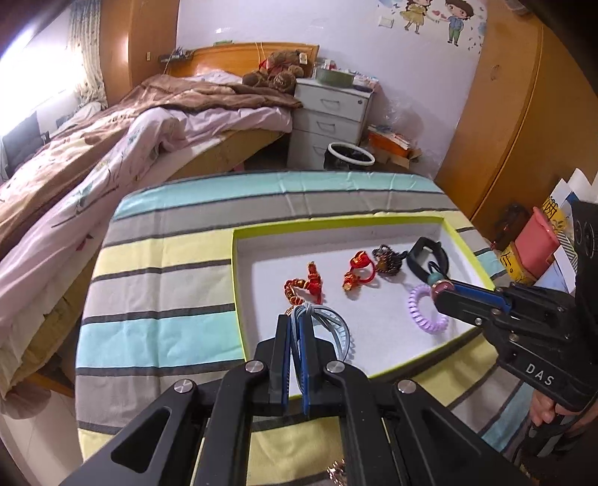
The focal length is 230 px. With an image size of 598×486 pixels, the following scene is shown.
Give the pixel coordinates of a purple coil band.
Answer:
[422, 312]

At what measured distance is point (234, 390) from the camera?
0.216 ft

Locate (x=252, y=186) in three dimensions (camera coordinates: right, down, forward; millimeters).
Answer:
(-61, -104, 304)

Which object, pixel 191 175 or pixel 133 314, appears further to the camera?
pixel 191 175

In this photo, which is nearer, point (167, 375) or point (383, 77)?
point (167, 375)

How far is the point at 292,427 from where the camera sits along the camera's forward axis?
0.436 ft

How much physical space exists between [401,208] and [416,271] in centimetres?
13.7

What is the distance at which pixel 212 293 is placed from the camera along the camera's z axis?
197 millimetres

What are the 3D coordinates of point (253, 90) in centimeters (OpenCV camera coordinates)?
(-23.3, -92.0, 96.8)

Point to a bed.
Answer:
(93, 157)

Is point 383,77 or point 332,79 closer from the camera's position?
point 332,79

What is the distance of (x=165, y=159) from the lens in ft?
1.883

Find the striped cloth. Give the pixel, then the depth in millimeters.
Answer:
(157, 299), 181 millimeters

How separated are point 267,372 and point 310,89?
4.196 feet

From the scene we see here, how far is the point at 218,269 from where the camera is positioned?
0.214 meters

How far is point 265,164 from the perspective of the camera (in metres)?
1.318

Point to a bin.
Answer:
[348,157]

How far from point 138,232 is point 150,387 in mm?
185

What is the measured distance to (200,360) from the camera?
0.509ft

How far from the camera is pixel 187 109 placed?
0.652 meters

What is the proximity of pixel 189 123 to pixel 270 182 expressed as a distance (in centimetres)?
60.7
